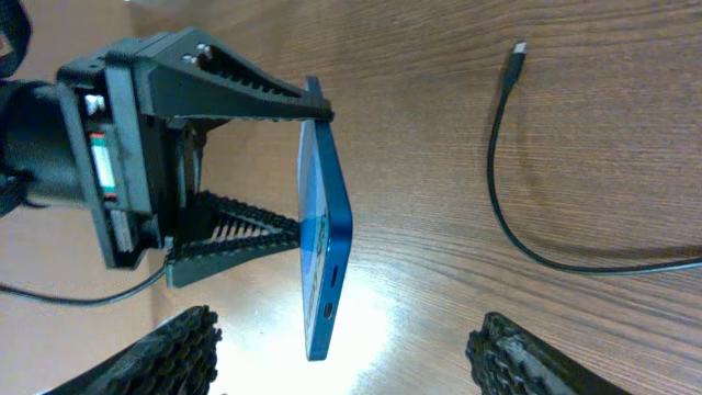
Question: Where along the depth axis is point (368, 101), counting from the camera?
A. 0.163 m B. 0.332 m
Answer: B

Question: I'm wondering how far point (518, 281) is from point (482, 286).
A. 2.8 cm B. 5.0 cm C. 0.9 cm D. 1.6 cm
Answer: A

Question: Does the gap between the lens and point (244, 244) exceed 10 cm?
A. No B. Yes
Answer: B

